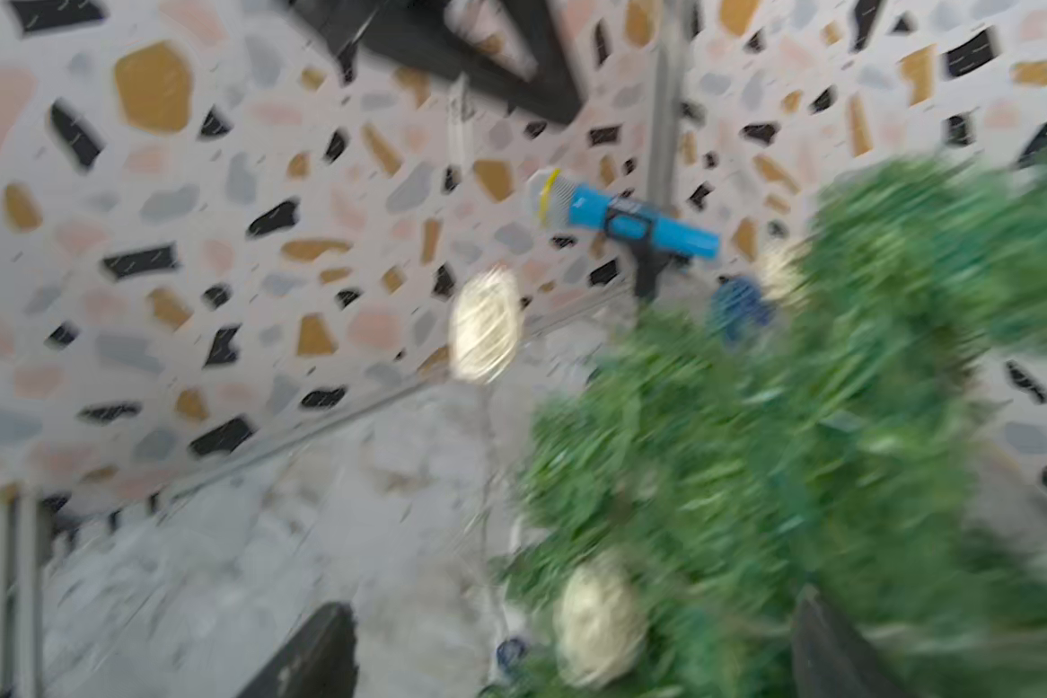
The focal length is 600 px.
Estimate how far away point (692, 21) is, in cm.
72.8
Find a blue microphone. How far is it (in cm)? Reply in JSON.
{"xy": [562, 202], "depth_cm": 53.0}
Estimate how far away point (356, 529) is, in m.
0.51
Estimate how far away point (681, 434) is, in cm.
18.9
